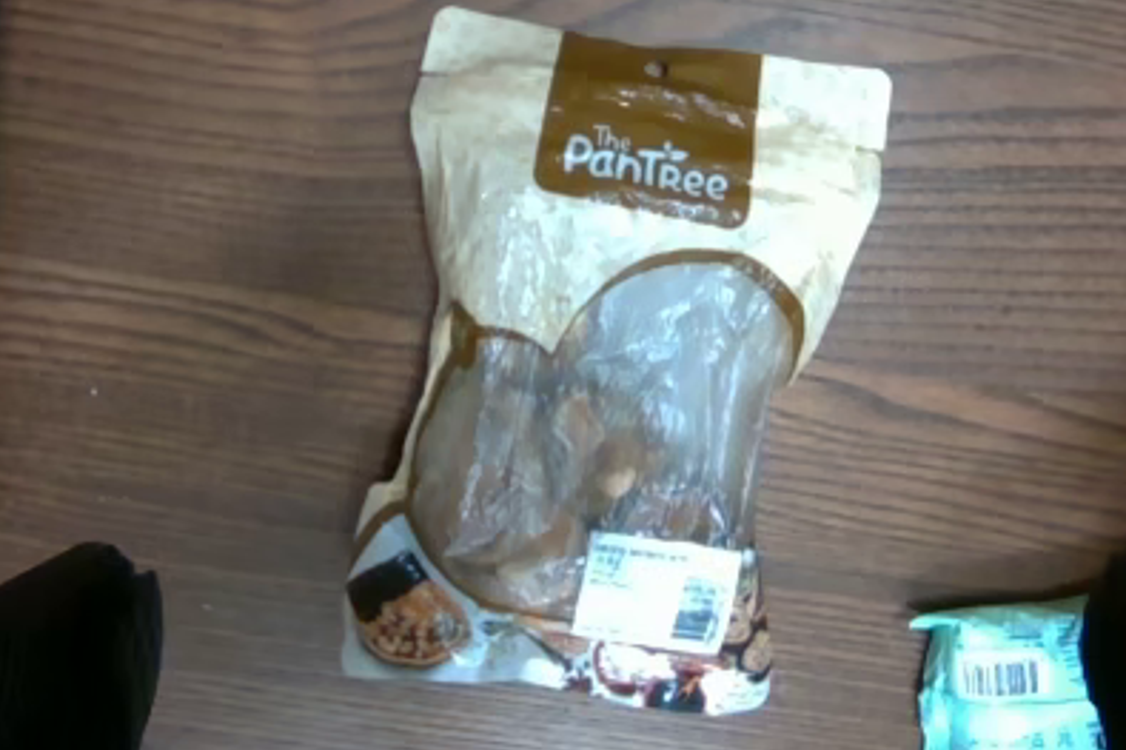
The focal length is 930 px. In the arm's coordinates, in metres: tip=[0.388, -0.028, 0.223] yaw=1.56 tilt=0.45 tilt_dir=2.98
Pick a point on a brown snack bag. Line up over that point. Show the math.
Brown snack bag: at (654, 175)
Going straight down, the gripper lands at: (547, 375)
Error right in the image ≈ 0.034 m
Error up in the image ≈ 0.064 m
Image right, in the arm's axes = (cos(yaw), sin(yaw)) = (cos(1.56), sin(1.56)) = (0.011, 1.000)
Image up, in the arm's axes = (-sin(yaw), cos(yaw)) = (-1.000, 0.011)
Move = error right × image right + error up × image up = 0.034 × (0.011, 1.000) + 0.064 × (-1.000, 0.011) = (-0.064, 0.035) m
Target = tip + move = (0.388, -0.028) + (-0.064, 0.035) = (0.324, 0.007) m
Length of the move = √((-0.064)² + 0.035²) = 0.073 m
Lined up before moving (within 0.02 m)? 0.073 ≥ 0.02, so no
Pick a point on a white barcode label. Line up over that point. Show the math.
White barcode label: at (659, 586)
Going straight down, the gripper lands at: (547, 375)
Error right in the image ≈ 0.037 m
Error up in the image ≈ -0.067 m
Image right, in the arm's axes = (cos(yaw), sin(yaw)) = (cos(1.56), sin(1.56)) = (0.011, 1.000)
Image up, in the arm's axes = (-sin(yaw), cos(yaw)) = (-1.000, 0.011)
Move = error right × image right + error up × image up = 0.037 × (0.011, 1.000) + (-0.067) × (-1.000, 0.011) = (0.067, 0.036) m
Target = tip + move = (0.388, -0.028) + (0.067, 0.036) = (0.455, 0.008) m
Length of the move = √(0.067² + 0.036²) = 0.076 m
Lined up before moving (within 0.02 m)? 0.076 ≥ 0.02, so no
